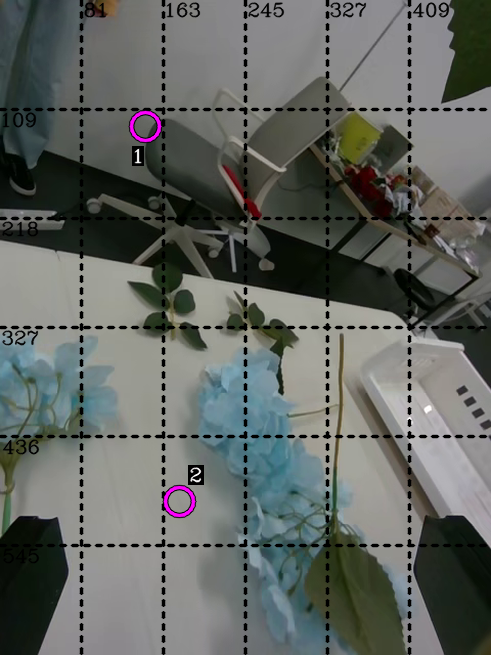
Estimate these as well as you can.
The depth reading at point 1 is 191.9 centimeters.
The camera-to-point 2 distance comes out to 36.5 centimeters.
